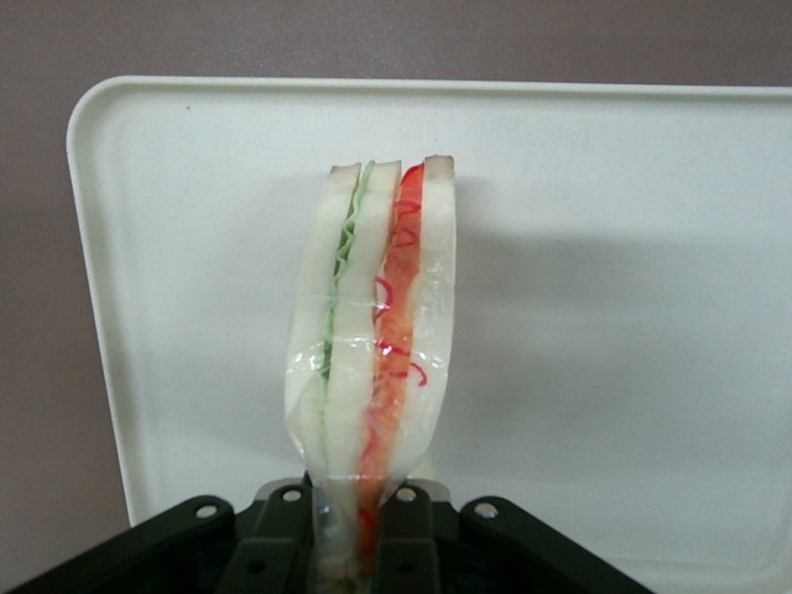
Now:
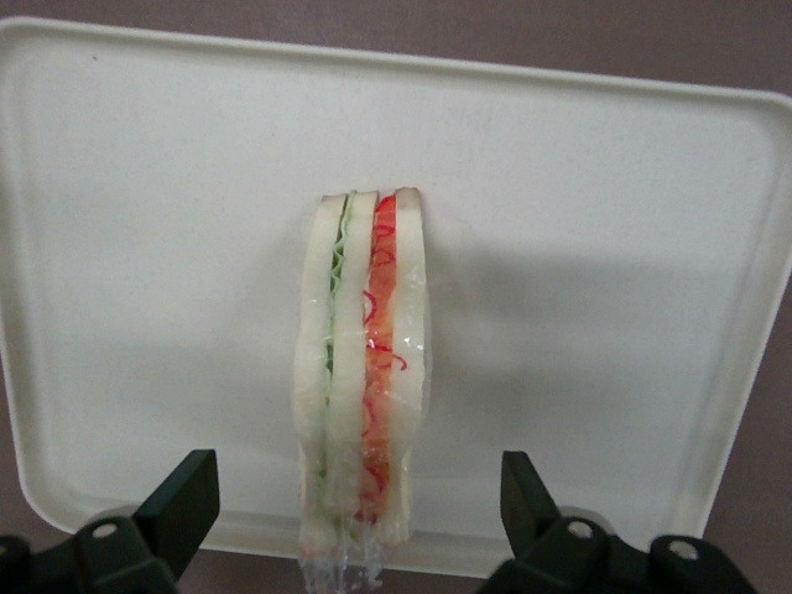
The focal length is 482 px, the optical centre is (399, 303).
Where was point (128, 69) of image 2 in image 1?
[220, 116]
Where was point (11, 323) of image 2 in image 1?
[114, 369]
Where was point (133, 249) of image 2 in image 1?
[228, 290]
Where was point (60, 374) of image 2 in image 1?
[160, 415]
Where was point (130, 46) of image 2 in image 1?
[222, 93]
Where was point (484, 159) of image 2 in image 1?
[582, 179]
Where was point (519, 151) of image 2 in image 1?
[618, 168]
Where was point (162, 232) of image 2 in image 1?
[257, 272]
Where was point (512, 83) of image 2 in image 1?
[611, 100]
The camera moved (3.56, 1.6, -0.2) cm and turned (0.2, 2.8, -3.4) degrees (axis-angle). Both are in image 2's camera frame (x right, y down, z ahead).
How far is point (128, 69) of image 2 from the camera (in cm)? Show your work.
In image 1: (220, 116)
Lens distortion: small
Corrected for the turn = (220, 116) rotated by (-0.2, -2.8, 3.4) degrees = (205, 103)
Disparity in x = 205 - 128 = 77 px
Pixels from centre = 205 - 399 = -194 px
Depth = (focal length · move right - pixels from centre · move ahead) / disparity = (482 · 3.56 - (-194) · (-0.2)) / 77 = (1715.92 - 38.8) / 77 = 1677.12 / 77 = 21.8 cm
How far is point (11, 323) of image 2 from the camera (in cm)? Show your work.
In image 1: (114, 369)
Lens distortion: small
Corrected for the turn = (114, 369) rotated by (-0.2, -2.8, 3.4) degrees = (77, 355)
Disparity in x = 77 - 11 = 66 px
Pixels from centre = 77 - 399 = -322 px
Depth = (focal length · move right - pixels from centre · move ahead) / disparity = (482 · 3.56 - (-322) · (-0.2)) / 66 = (1715.92 - 64.4) / 66 = 1651.52 / 66 = 25.0 cm
